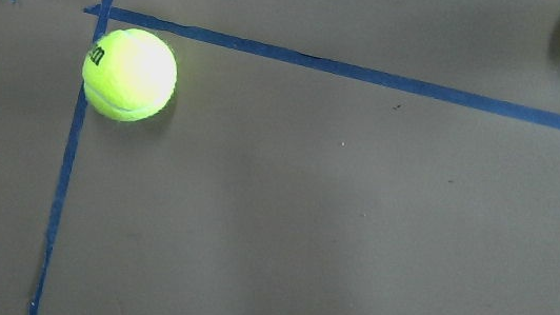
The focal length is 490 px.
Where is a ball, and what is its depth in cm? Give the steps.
Position in the image: (128, 73)
Endpoints: (82, 74), (176, 74)
Span in the image = 176 - 82 = 94 px
Actual span ≈ 6.5 cm
Depth = focal length · actual span / span in the image = 490 · 6.5 / 94 = 33.9 cm
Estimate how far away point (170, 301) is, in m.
0.395
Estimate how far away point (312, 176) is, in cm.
37.4
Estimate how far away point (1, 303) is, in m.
0.423
